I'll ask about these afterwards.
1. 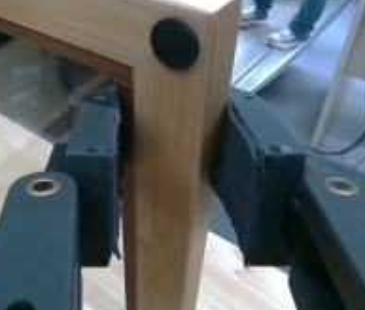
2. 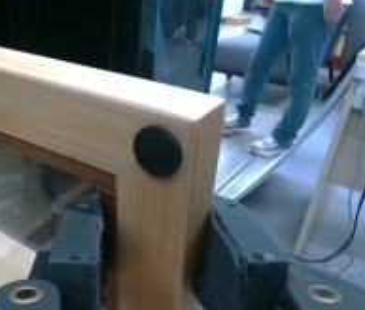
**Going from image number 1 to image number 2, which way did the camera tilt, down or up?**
up

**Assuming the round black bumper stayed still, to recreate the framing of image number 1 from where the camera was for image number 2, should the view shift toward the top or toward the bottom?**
toward the bottom

